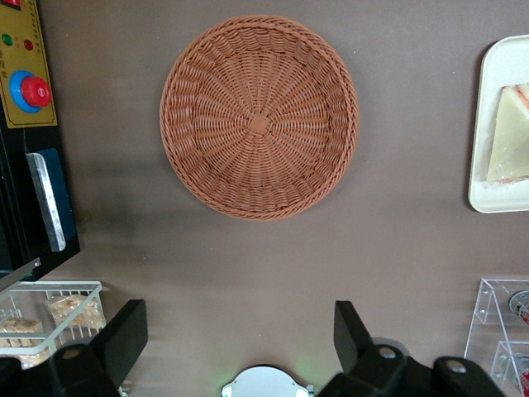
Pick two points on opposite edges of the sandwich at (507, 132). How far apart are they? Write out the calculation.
True size ≈ 14.0 cm
Edge pixels: (507, 87), (507, 181)
Size in the image = 181 - 87 = 94 px
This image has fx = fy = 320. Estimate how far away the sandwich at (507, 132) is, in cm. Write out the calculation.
Distance = focal length × true size / size in the image = 320 × 14.0 / 94 = 47.7 cm
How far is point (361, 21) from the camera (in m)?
0.464
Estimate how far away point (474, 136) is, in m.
0.500
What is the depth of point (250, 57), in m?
0.477
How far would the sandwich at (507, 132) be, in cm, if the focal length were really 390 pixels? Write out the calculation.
Distance = focal length × true size / size in the image = 390 × 14.0 / 94 = 58.1 cm
